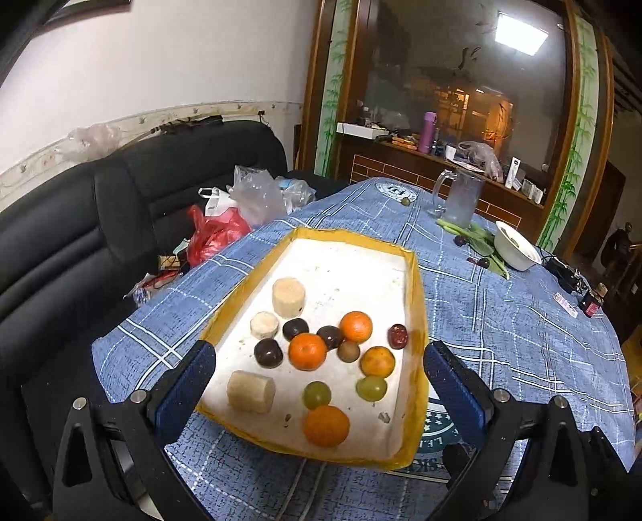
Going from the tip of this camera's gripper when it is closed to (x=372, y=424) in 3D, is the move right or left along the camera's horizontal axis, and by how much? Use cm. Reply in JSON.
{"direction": "right", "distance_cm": 4.6}

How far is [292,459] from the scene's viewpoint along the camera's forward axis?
0.15m

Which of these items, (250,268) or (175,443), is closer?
(175,443)

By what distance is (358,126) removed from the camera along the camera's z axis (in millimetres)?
1120

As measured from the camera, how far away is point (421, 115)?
3.611 ft

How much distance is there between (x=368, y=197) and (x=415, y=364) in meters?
0.47

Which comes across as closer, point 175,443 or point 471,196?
point 175,443

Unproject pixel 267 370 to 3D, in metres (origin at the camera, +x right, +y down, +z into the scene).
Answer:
(-0.049, 0.094, 0.214)

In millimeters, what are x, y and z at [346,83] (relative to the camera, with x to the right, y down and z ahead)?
(150, -1029, 1073)

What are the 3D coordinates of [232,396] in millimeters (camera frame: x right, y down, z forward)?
(-67, 97, 163)

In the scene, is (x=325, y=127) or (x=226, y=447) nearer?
(x=226, y=447)

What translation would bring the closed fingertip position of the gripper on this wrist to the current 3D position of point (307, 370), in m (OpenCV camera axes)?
(-0.011, 0.061, 0.089)

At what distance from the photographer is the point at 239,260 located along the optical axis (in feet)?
1.07

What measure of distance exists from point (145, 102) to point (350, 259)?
1106mm

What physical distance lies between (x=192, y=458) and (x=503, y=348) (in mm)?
373

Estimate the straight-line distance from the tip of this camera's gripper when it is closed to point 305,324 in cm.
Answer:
11.6

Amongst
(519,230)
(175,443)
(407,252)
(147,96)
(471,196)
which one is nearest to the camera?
(175,443)

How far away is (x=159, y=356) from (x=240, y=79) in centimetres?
145.8

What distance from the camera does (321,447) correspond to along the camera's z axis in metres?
0.16

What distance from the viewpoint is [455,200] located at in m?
0.51

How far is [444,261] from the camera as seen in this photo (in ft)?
1.29

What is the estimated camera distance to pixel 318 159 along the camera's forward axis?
61.51 inches

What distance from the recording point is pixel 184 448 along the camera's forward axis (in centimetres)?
13.3

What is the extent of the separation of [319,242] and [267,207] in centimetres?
41.9

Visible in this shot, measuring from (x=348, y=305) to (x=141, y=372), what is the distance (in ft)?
0.80

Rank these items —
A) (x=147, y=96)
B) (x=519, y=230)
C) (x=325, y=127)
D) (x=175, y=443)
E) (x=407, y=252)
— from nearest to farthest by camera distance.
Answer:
(x=175, y=443)
(x=407, y=252)
(x=147, y=96)
(x=519, y=230)
(x=325, y=127)

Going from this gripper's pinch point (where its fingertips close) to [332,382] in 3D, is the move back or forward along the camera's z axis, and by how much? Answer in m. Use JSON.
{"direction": "forward", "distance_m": 0.083}
